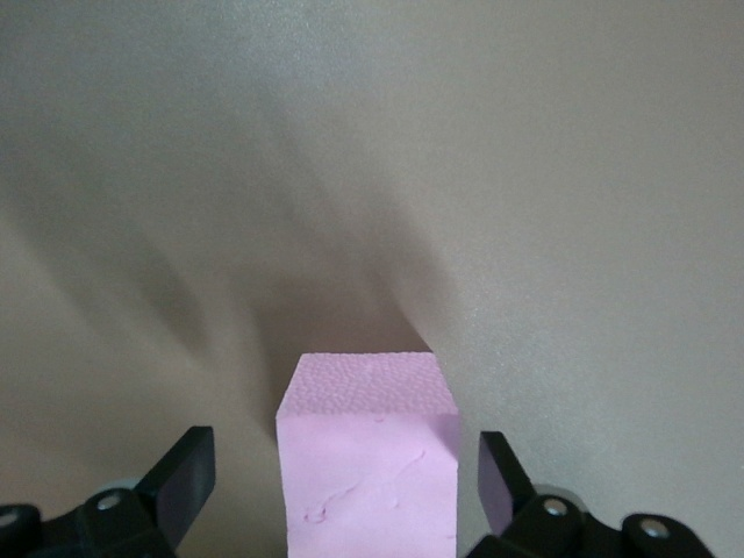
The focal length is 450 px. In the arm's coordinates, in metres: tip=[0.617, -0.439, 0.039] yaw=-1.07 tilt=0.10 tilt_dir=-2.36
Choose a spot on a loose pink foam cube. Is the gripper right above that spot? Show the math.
Loose pink foam cube: at (366, 453)
Going straight down, the gripper lands at: (347, 454)
Offset right in the picture ≈ 0.008 m
Offset up in the picture ≈ 0.010 m
Picture right, in the arm's axes = (cos(yaw), sin(yaw)) = (cos(-1.07), sin(-1.07)) = (0.480, -0.877)
Picture up, in the arm's axes = (-sin(yaw), cos(yaw)) = (0.877, 0.480)
Move = offset right × picture right + offset up × picture up = 0.008 × (0.480, -0.877) + 0.010 × (0.877, 0.480) = (0.013, -0.002) m
Target = tip + move = (0.617, -0.439) + (0.013, -0.002) = (0.630, -0.441) m
Length of the move = √(0.013² + (-0.002)²) = 0.013 m
Lined up (within 0.02 m)? 0.013 < 0.02, so yes
